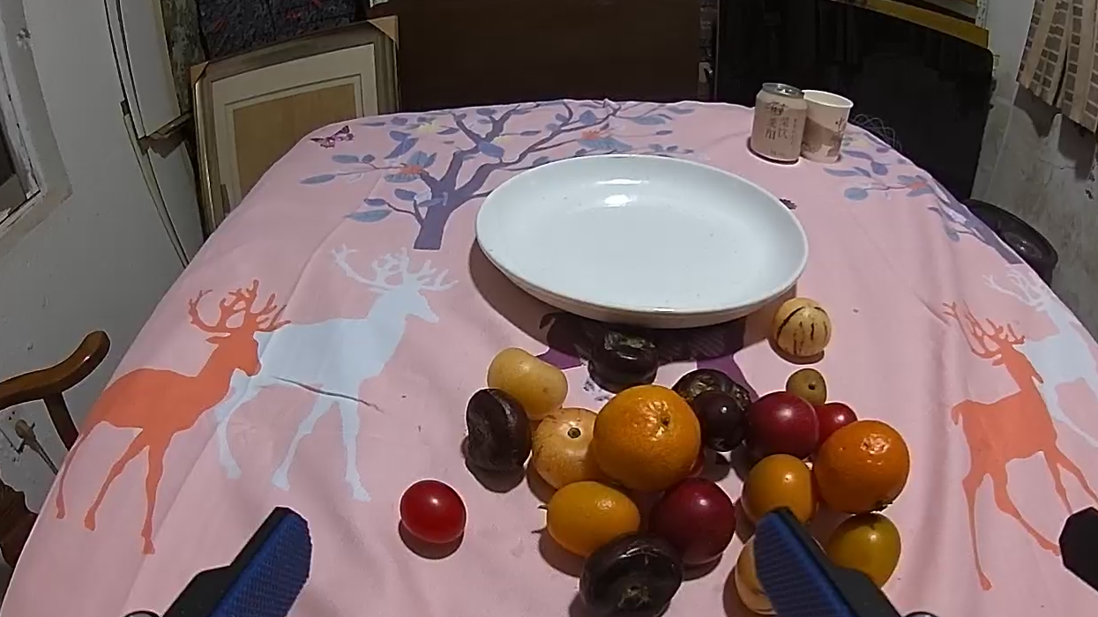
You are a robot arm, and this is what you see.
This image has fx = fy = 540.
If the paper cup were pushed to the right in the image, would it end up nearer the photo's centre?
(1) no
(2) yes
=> 1
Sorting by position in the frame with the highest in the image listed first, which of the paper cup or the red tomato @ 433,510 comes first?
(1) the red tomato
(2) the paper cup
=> 2
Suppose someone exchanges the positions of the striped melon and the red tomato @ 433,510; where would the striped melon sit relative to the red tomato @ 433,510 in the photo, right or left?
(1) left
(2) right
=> 1
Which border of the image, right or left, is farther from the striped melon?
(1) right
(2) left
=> 2
